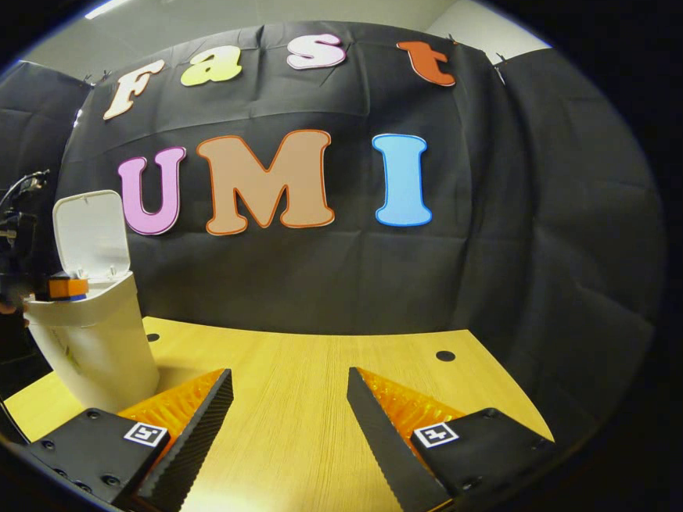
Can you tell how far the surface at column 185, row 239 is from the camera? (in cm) 69
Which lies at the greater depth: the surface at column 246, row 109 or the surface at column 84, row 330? surface at column 246, row 109
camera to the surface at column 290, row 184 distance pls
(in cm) 67
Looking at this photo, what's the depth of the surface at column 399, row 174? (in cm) 69
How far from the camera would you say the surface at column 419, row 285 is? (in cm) 76
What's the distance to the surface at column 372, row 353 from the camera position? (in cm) 68
